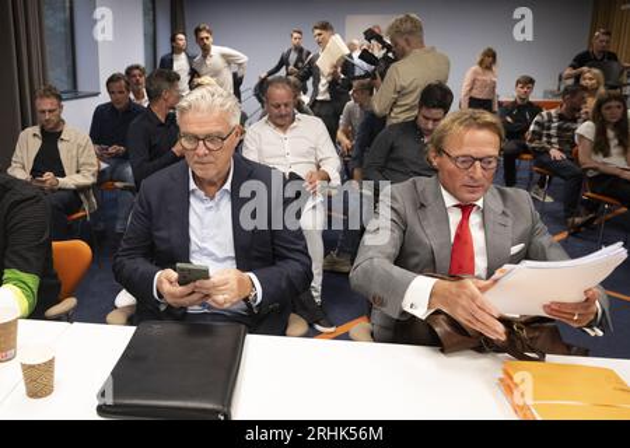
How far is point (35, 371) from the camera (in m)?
1.269
